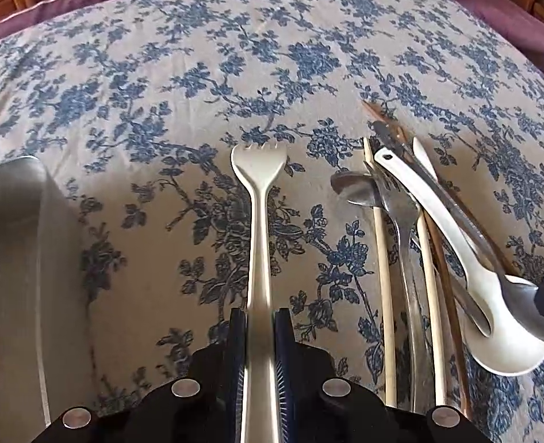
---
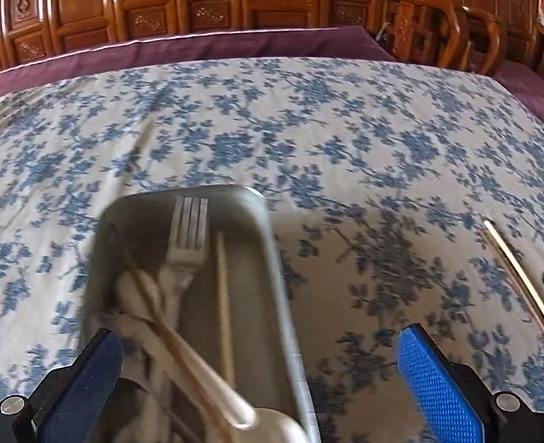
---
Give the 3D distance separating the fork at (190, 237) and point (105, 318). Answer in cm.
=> Roughly 8.5 centimeters.
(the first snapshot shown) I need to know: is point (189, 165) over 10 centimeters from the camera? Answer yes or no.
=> Yes.
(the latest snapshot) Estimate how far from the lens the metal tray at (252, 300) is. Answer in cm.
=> Roughly 25.3 centimeters.
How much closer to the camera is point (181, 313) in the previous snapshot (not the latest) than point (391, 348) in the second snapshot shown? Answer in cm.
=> 4.9 centimeters.
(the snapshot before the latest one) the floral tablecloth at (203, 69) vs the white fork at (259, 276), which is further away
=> The floral tablecloth.
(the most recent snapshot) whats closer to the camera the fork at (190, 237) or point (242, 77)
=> The fork at (190, 237).
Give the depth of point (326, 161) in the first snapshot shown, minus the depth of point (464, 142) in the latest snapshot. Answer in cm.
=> -18.5 centimeters.
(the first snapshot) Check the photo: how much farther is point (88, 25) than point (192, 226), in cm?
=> Roughly 17.2 centimeters.
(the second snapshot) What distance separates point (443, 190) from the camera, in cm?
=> Roughly 35.1 centimeters.
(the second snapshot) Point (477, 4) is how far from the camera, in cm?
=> Roughly 105.6 centimeters.
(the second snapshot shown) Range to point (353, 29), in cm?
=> Roughly 108.0 centimeters.
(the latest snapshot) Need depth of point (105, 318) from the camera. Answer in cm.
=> Roughly 20.4 centimeters.
